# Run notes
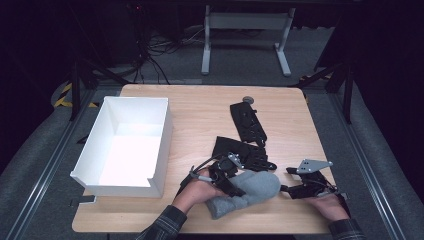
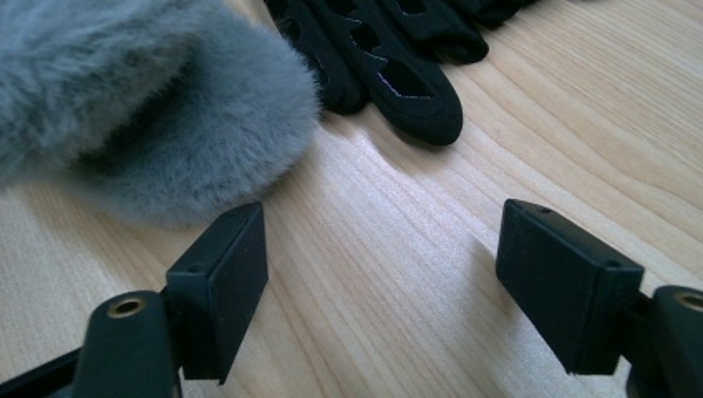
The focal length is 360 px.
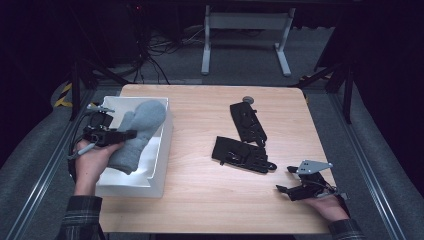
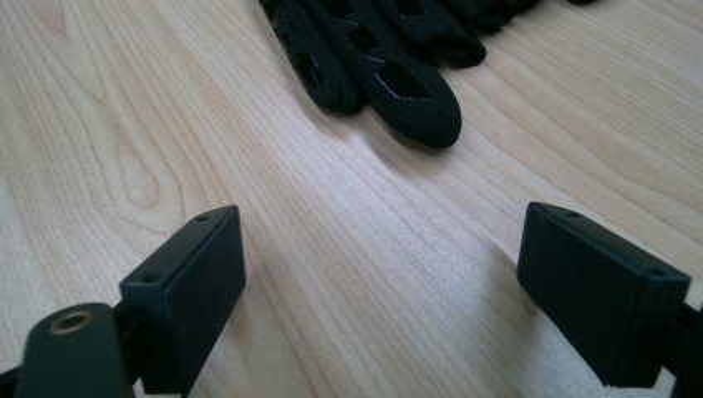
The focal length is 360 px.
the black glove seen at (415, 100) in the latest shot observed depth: 117 mm
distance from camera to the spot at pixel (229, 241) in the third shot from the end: 71 mm
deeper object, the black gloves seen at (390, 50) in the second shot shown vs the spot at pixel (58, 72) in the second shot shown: The black gloves seen at (390, 50) in the second shot shown
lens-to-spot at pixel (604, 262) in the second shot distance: 63 mm
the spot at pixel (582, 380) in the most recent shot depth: 92 mm
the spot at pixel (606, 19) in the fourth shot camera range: 161 mm
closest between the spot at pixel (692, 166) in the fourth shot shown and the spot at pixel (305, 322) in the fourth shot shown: The spot at pixel (305, 322) in the fourth shot shown
